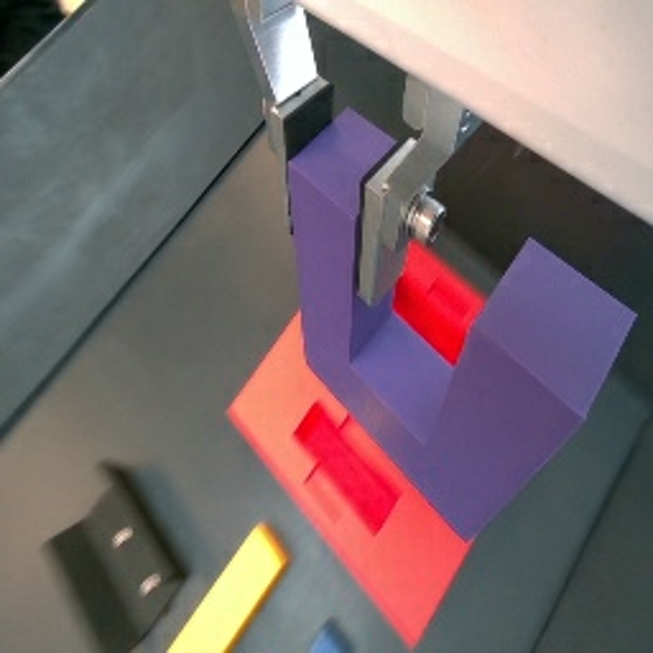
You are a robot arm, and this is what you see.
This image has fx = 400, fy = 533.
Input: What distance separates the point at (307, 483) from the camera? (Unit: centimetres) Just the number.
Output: 37.3
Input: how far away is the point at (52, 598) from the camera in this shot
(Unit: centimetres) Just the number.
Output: 42.2
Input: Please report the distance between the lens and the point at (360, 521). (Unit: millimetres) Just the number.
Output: 354
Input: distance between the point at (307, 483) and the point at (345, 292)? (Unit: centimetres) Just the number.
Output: 26.1
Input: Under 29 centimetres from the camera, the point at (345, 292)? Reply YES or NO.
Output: YES
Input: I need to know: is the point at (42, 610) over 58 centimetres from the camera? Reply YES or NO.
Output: NO
